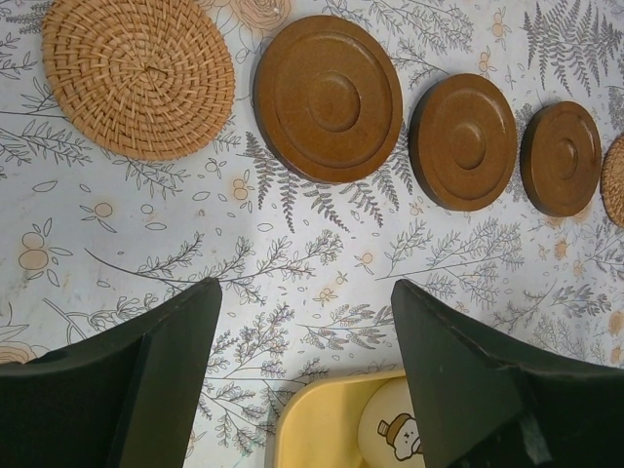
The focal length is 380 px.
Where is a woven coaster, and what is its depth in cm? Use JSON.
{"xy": [139, 72], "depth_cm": 20.5}
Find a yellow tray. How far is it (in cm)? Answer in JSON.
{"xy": [317, 428], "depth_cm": 27.4}
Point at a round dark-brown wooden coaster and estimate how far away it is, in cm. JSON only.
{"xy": [328, 104], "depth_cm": 25.5}
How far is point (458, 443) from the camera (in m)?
0.084
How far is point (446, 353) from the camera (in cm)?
9.1
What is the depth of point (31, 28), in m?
0.189
